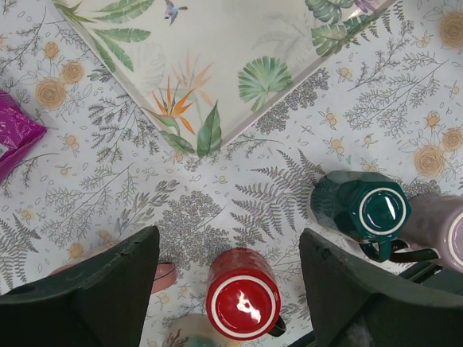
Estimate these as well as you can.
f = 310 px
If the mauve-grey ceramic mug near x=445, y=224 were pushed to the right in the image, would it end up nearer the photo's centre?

no

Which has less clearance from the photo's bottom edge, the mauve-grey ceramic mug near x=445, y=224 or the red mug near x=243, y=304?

the red mug

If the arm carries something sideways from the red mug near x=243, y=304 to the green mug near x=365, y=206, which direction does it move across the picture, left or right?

right

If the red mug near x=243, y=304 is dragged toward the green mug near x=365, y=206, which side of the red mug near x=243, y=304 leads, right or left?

right

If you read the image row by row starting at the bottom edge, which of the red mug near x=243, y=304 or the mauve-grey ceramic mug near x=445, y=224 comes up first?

the red mug

